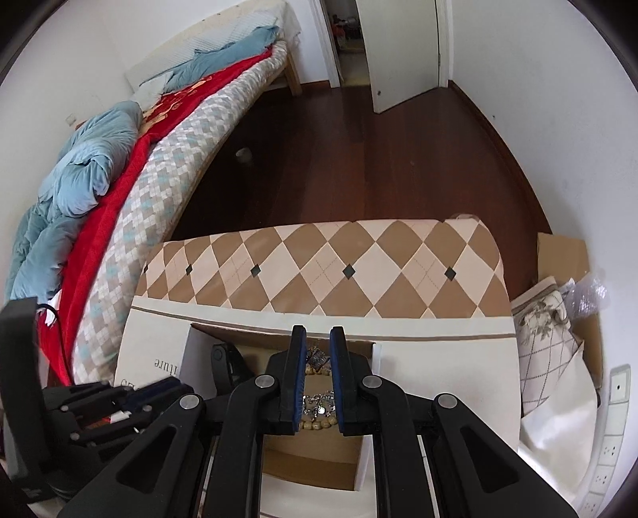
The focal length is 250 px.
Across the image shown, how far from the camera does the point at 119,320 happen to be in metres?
0.368

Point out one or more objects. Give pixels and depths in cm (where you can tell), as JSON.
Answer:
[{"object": "bed", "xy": [168, 159], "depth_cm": 53.4}, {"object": "thin silver necklace", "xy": [318, 361]}, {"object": "open door", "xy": [399, 52]}]

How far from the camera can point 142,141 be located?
0.526 metres

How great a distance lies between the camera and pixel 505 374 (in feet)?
0.617

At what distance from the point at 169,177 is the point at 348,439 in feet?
2.163

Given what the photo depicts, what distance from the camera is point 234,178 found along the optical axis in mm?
1177

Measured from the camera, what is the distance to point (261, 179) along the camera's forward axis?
43.92 inches

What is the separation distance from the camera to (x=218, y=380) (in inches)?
8.01

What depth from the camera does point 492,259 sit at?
249 millimetres

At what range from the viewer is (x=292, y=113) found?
55.86 inches

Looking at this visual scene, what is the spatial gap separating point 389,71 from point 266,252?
55.43 inches

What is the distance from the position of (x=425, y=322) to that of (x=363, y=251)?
0.112 m

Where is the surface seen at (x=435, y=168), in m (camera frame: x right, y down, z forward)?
(0.522, -0.453, 0.930)

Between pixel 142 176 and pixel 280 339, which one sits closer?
pixel 280 339

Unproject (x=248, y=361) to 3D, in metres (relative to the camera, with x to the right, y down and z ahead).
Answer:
(-0.078, 0.102, 0.257)

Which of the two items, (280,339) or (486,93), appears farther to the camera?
(486,93)

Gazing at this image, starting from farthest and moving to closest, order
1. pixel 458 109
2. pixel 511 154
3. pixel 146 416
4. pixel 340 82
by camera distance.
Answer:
pixel 340 82
pixel 458 109
pixel 511 154
pixel 146 416

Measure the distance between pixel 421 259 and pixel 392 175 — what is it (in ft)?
2.653
